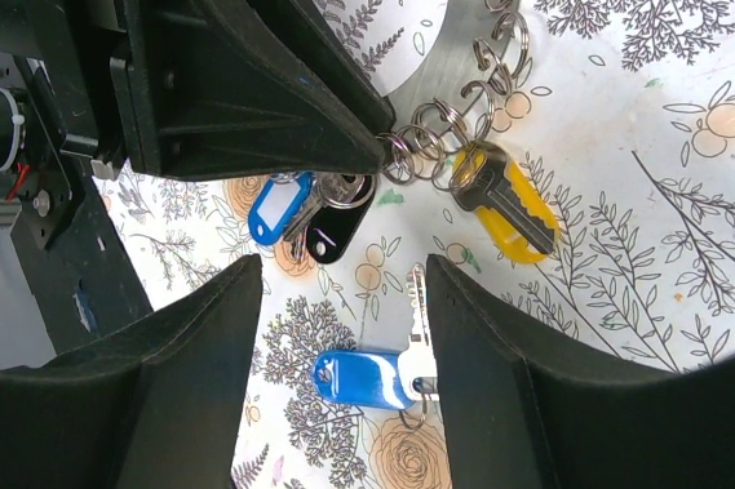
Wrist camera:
From the tips of the fingers, how far is it to the yellow-tagged key at (x=491, y=187) (millimeters)? Leave out the unit.
Answer: 60
From the tips of the fingers, how far is it to the blue tag at (x=353, y=378) (millimeters)? Leave out the unit.
Answer: 83
